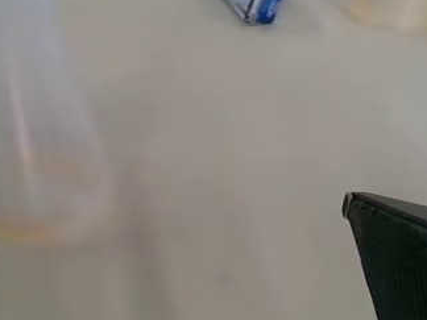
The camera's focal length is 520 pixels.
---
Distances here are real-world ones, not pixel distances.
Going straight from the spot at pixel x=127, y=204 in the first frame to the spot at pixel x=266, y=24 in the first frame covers 0.305 m.
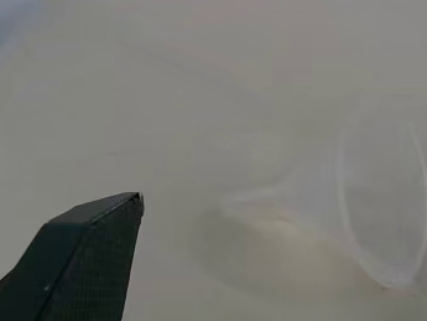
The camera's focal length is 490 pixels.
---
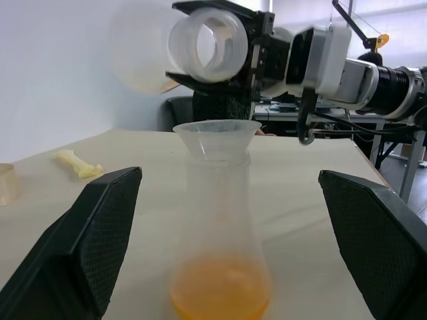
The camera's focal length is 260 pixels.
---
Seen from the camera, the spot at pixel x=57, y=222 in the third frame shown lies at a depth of 0.063 m.
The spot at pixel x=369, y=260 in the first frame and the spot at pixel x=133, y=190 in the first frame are 0.202 m apart.
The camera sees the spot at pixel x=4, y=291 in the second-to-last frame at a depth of 0.065 m.
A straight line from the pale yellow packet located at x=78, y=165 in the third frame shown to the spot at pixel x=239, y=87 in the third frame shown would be 0.457 m long.
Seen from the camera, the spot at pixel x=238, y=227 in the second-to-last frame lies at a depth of 0.182 m.
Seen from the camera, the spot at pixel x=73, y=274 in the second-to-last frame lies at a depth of 0.069 m.
